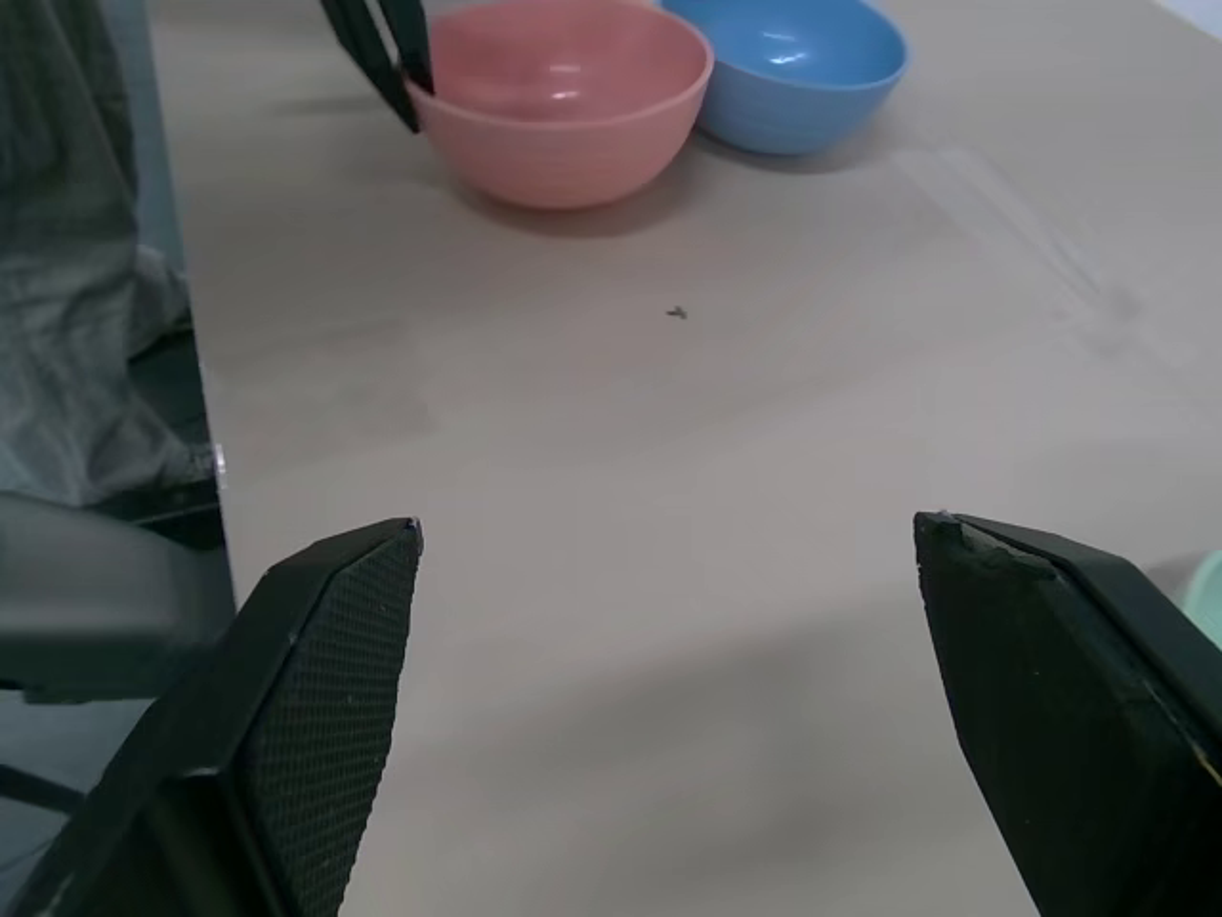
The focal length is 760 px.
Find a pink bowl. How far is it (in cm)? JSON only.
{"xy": [566, 96], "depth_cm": 37.6}
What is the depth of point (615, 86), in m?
0.372
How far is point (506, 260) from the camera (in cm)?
31.6
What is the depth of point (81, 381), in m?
0.821
